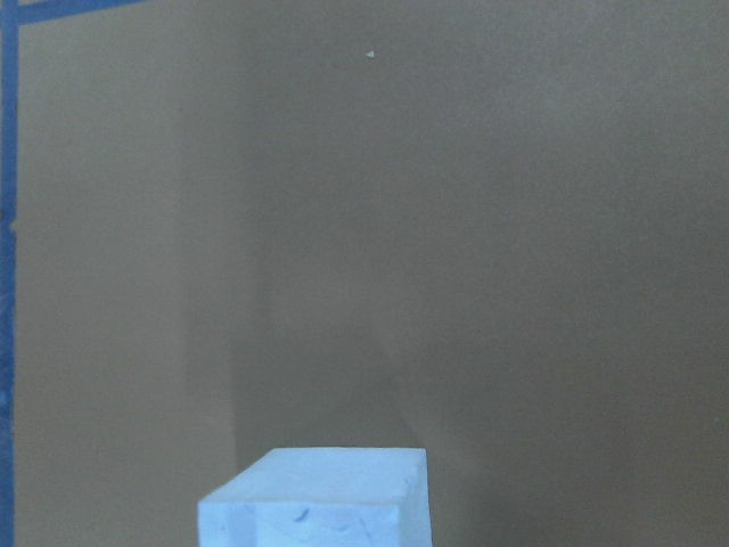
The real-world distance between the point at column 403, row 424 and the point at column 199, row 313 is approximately 9.7 cm.
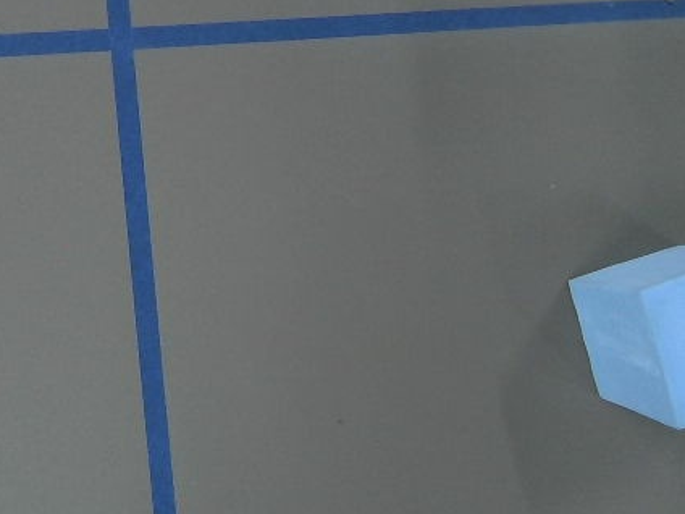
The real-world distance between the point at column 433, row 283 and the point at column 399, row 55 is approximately 10.9 cm.
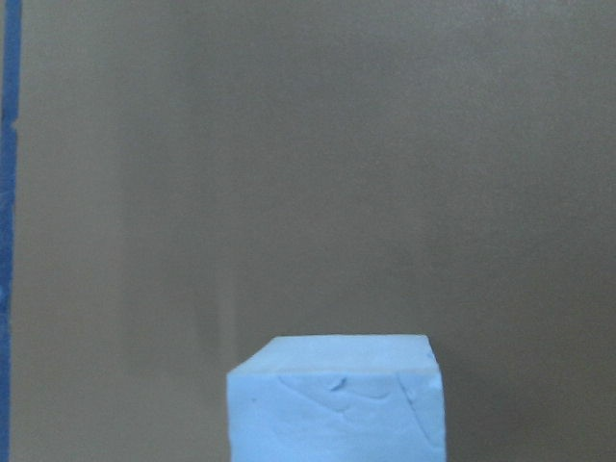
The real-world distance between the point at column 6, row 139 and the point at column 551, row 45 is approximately 24.8 cm.
